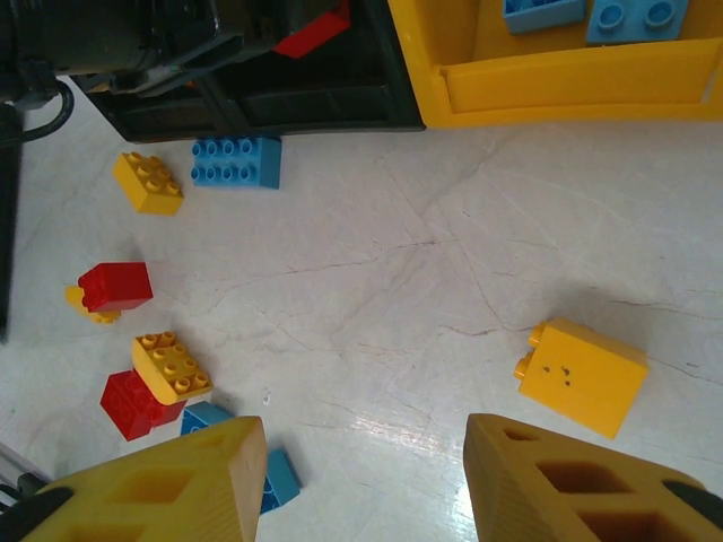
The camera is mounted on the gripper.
how far away is the point at <166, 367> from the camera in this shot
Give it in millimeters. A rough figure will do. Don't use digits.
Three hundred nineteen millimetres.
How far is the yellow lego seen at <582, 375> from me, looking through this camera? Give it in millimeters. A rough figure will do. Don't use digits.
One hundred seventy-three millimetres.
ok so the worktop seen at <395, 282> and the point at <78, 289>, which one is further away from the camera in this shot
The point at <78, 289>.
Which is more close to camera, the point at <313, 518> or the point at <652, 71>?
The point at <652, 71>.
Please tell me the depth of the point at <179, 440> as seen from the camera. Give it in millimeters. A rough figure will do. Don't use digits.
Seventy-eight millimetres.
